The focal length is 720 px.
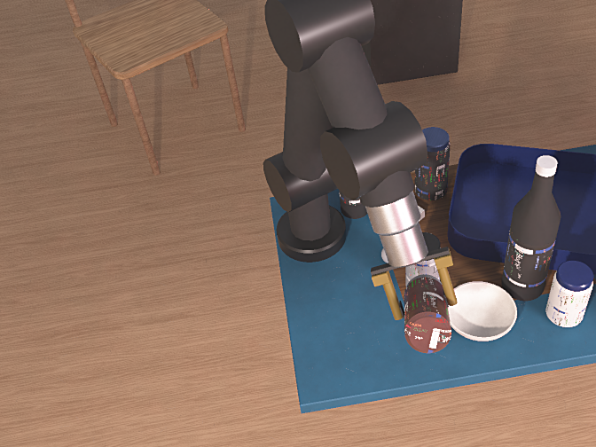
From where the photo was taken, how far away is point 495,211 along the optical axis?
56.77 inches

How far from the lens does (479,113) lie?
9.057 ft

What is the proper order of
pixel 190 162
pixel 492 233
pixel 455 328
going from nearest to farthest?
1. pixel 455 328
2. pixel 492 233
3. pixel 190 162

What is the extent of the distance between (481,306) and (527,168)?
15.19 inches

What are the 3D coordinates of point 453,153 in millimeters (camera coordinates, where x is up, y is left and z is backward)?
(254, -568, -2620)

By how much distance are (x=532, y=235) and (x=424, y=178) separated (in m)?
0.322

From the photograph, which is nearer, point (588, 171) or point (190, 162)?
point (588, 171)

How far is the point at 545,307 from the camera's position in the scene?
4.192 ft

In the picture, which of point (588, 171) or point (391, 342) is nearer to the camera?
point (391, 342)

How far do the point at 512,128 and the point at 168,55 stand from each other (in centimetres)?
127.8

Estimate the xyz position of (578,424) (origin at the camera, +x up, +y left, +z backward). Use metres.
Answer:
(-0.522, -0.730, -1.862)

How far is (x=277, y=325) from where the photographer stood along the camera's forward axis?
2178 mm

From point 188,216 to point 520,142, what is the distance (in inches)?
48.52

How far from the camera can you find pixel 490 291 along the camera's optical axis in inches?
50.64

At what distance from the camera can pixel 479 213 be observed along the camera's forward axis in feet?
4.735

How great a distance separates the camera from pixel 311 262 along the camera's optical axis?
4.594 feet

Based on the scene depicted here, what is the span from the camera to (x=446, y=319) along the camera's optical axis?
1021 millimetres
